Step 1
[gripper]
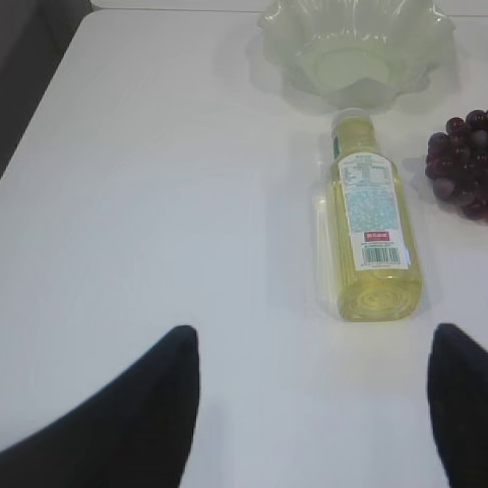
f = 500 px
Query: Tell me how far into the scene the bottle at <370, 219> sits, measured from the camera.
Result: 0.371 meters.
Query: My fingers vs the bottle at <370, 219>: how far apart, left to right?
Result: Right 0.045 meters.
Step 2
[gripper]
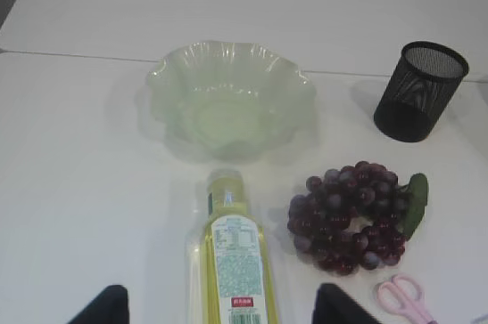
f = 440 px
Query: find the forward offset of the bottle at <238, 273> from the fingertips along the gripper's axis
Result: 0.224 meters.
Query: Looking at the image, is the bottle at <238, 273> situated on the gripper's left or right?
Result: Right.
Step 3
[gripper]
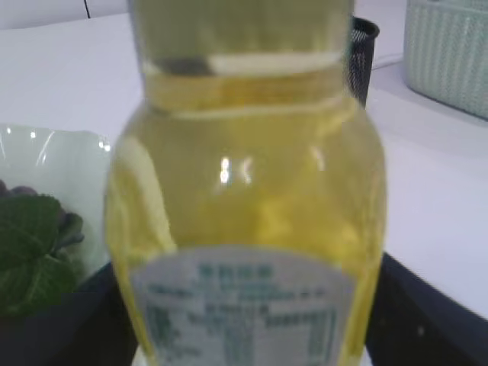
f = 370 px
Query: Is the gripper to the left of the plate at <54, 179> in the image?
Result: No.
